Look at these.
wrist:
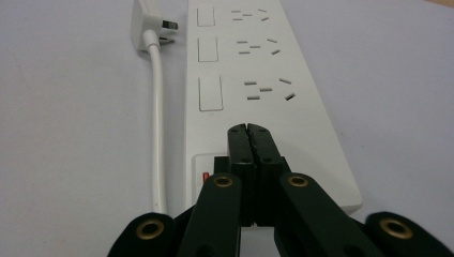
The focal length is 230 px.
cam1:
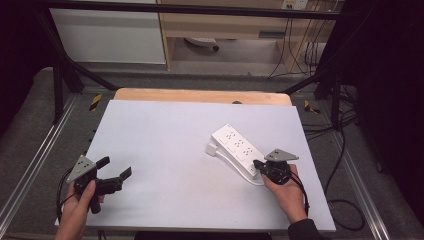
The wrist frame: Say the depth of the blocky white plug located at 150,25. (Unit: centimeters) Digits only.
18.0

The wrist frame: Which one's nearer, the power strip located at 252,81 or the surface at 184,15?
power strip located at 252,81

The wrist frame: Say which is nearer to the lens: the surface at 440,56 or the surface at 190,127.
surface at 190,127

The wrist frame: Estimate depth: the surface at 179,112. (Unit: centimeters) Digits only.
16.5

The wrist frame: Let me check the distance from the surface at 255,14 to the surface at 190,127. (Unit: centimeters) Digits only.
12.5

